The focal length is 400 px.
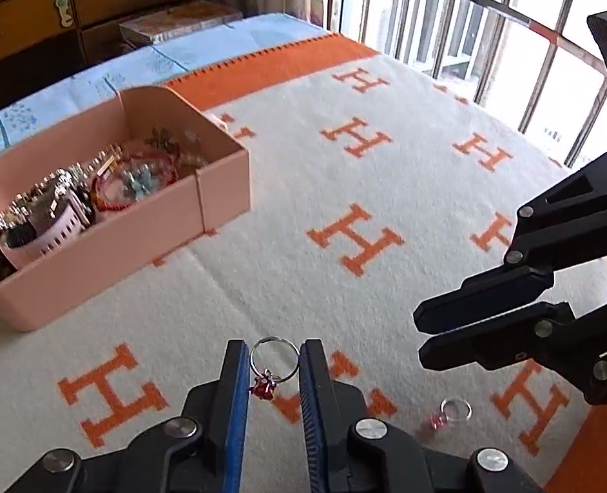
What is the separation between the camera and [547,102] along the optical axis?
24.05 inches

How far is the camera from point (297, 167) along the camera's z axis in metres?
0.292

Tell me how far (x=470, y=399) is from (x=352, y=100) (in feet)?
0.927

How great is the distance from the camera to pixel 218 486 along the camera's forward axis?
6.6cm

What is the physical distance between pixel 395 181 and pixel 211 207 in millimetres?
139

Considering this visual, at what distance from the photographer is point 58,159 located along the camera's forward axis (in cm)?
25.9

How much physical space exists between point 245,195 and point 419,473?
0.208 meters

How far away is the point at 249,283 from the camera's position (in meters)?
0.225

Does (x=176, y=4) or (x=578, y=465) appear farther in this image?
(x=176, y=4)

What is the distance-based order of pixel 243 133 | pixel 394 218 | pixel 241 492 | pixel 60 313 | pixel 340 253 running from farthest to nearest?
1. pixel 243 133
2. pixel 394 218
3. pixel 340 253
4. pixel 60 313
5. pixel 241 492

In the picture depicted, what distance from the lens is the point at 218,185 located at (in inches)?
8.89

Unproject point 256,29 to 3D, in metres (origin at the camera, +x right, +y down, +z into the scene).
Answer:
(-0.058, -0.294, 0.479)

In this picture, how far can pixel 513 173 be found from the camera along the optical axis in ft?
1.040

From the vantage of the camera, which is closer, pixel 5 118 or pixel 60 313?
pixel 60 313

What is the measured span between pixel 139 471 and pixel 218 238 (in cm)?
19.0

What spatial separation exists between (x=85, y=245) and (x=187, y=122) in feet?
0.402

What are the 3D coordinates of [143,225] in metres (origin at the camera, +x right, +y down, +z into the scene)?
(-0.088, -0.012, 0.206)

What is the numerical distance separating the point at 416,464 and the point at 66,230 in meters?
0.208

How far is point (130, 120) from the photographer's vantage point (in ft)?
0.946

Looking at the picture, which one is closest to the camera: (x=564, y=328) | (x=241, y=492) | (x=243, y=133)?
(x=564, y=328)

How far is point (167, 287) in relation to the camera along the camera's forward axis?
21.9cm

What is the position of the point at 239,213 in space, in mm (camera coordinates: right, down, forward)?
(-42, -22, 257)

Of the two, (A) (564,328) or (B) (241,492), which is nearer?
(A) (564,328)
